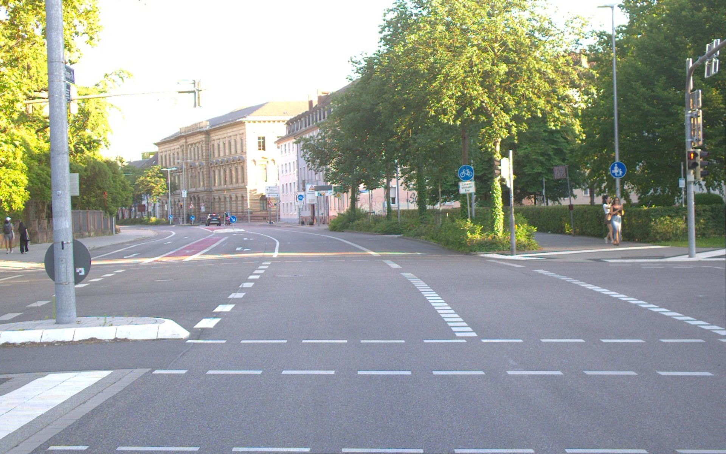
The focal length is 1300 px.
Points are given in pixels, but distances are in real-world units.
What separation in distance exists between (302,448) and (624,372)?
488 centimetres

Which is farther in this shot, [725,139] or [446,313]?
[725,139]

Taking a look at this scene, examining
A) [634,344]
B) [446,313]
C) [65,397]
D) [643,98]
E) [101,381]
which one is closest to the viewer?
[65,397]

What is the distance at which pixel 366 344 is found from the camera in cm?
1503

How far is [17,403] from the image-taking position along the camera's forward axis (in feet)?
33.8

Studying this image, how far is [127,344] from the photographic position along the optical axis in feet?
49.9

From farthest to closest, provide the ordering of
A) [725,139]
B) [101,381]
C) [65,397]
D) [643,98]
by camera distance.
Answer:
[643,98] → [725,139] → [101,381] → [65,397]

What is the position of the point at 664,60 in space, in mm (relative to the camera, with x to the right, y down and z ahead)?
(11063, -5848, 47226)

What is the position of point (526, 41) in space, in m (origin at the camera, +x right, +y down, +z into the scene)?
(5.67, -6.16, 44.44)

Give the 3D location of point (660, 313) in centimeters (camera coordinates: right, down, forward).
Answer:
(448, 135, 1940)

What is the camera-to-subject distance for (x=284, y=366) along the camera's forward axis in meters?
12.7

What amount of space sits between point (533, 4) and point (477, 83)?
441cm

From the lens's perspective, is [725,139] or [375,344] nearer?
[375,344]

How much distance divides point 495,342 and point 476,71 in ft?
93.6

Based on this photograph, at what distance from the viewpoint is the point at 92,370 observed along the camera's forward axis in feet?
41.3

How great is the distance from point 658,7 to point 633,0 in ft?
5.98

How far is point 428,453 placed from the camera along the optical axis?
824cm

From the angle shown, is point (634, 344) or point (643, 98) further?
point (643, 98)

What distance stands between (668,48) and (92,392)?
1567 inches

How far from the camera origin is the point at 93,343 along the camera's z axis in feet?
50.2

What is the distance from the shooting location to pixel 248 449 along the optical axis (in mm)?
8321

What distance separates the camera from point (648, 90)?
47488 mm

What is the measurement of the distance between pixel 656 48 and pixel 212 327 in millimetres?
33535
